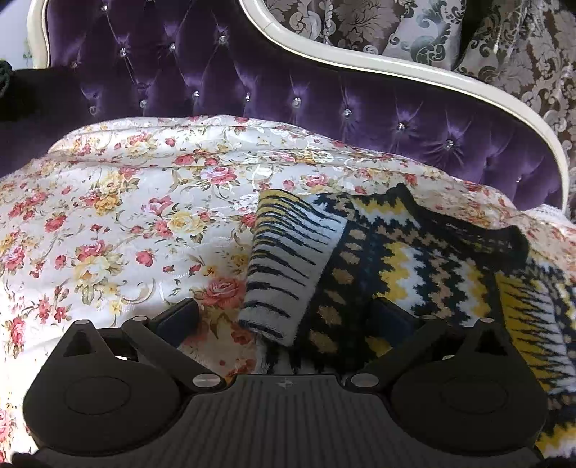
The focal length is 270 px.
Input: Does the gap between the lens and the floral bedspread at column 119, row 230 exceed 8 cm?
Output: yes
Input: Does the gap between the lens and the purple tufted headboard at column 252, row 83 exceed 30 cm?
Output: yes
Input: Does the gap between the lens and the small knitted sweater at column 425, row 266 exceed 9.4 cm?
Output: yes
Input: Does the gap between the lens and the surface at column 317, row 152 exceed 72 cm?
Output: no
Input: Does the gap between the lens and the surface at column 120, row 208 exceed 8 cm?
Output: yes
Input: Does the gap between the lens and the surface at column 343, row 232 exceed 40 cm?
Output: no
